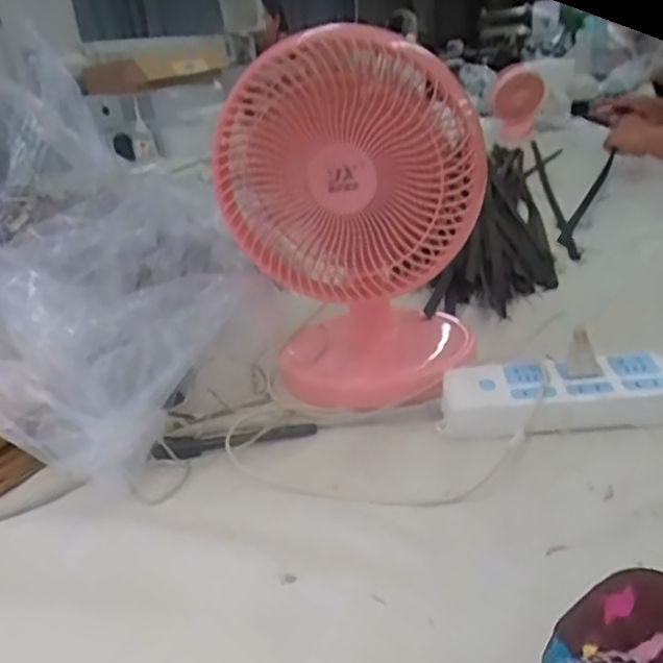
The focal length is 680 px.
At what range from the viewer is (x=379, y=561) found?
418mm

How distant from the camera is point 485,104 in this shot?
224.6cm

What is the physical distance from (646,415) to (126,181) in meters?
0.635

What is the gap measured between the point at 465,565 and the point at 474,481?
2.98 inches

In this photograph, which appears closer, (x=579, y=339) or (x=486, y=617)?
(x=486, y=617)

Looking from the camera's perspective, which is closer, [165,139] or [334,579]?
[334,579]

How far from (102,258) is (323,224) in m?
0.236

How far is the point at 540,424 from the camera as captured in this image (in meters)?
0.518

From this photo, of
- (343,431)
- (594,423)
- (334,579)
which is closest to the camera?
(334,579)

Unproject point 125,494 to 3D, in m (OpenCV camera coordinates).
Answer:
(-0.155, 0.123, 0.513)

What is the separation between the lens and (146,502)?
500 mm

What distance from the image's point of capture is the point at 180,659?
1.205 ft

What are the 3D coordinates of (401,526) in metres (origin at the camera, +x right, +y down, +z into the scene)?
(0.046, 0.129, 0.450)

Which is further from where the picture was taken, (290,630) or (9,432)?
(9,432)

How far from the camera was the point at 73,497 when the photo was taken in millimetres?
513

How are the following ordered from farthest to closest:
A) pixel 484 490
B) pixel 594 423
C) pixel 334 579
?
pixel 594 423 → pixel 484 490 → pixel 334 579

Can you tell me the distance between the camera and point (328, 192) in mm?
558

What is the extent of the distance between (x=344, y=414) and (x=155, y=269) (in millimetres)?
288

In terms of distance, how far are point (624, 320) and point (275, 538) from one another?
1.762 feet

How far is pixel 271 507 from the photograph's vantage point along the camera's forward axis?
473mm

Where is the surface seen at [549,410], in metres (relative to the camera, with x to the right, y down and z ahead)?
(0.164, 0.059, 0.513)

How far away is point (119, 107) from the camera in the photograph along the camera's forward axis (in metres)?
2.300

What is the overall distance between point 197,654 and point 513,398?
11.66 inches
